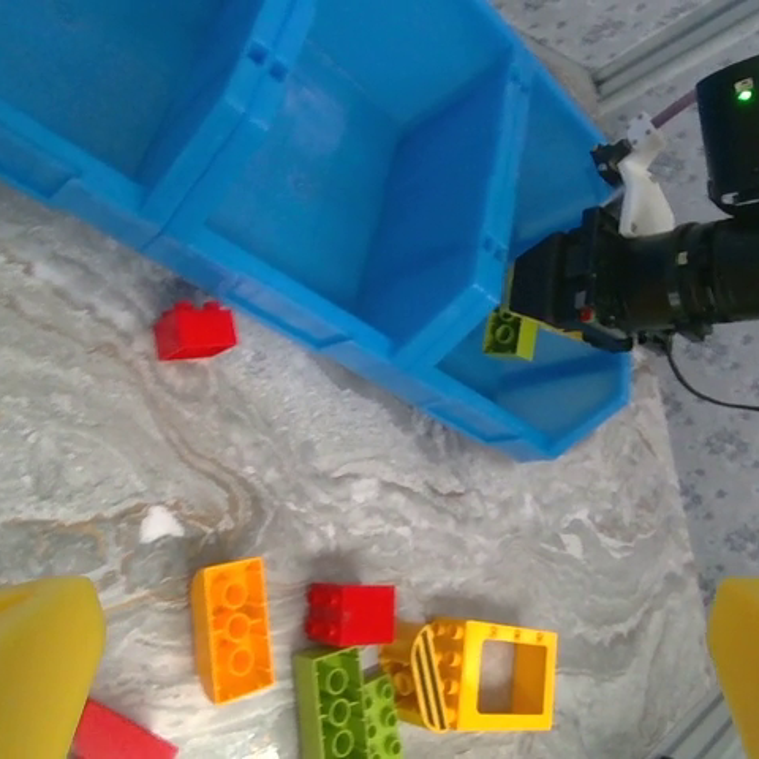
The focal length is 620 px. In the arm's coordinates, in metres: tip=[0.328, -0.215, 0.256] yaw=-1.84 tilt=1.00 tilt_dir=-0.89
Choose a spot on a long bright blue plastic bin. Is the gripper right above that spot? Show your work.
Long bright blue plastic bin: at (343, 165)
Going straight down, the gripper lands at: (30, 586)
Error right in the picture ≈ 0.151 m
Error up in the picture ≈ 0.280 m
Picture right, in the arm's axes = (cos(yaw), sin(yaw)) = (cos(-1.84), sin(-1.84)) = (-0.266, -0.964)
Picture up, in the arm's axes = (-sin(yaw), cos(yaw)) = (0.964, -0.266)
Move = error right × picture right + error up × picture up = 0.151 × (-0.266, -0.964) + 0.280 × (0.964, -0.266) = (0.230, -0.220) m
Goal = tip + move = (0.328, -0.215) + (0.230, -0.220) = (0.558, -0.435) m
Distance to move = √(0.230² + (-0.220)²) = 0.318 m
Lined up (within 0.02 m)? 0.318 ≥ 0.02, so no
